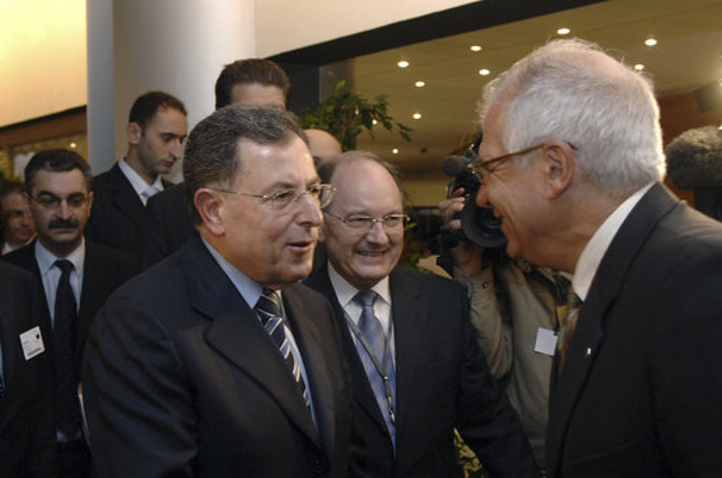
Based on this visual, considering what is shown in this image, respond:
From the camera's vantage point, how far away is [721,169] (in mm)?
2488

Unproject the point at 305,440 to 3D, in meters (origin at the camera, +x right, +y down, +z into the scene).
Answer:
(-0.11, 0.42, 1.87)

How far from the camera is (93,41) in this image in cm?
638

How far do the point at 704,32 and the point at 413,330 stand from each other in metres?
5.76

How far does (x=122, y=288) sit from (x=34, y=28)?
8.06 metres

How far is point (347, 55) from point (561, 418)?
4221 millimetres

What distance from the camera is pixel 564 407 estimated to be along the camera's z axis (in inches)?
57.6

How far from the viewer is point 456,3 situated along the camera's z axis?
14.4ft

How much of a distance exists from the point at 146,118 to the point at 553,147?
10.0ft

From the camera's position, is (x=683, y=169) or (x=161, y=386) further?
(x=683, y=169)

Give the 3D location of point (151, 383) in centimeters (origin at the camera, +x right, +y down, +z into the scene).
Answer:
(-40, 28, 175)

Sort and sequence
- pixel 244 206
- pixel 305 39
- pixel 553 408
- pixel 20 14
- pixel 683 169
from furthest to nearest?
pixel 20 14 > pixel 305 39 > pixel 683 169 > pixel 244 206 > pixel 553 408

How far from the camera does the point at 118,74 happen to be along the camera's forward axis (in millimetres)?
5384

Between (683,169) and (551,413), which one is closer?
(551,413)

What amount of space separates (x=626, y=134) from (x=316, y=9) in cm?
400

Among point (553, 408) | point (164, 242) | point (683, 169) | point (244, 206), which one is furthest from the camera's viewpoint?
point (164, 242)

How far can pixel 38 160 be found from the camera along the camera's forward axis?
399cm

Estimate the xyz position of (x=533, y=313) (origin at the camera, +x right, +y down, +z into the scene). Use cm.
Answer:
(57, 25, 304)

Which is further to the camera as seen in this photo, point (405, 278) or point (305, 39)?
point (305, 39)

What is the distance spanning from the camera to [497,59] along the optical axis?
8492 mm

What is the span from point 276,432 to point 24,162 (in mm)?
8375

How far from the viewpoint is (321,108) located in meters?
3.91

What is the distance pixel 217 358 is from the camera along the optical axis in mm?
1819
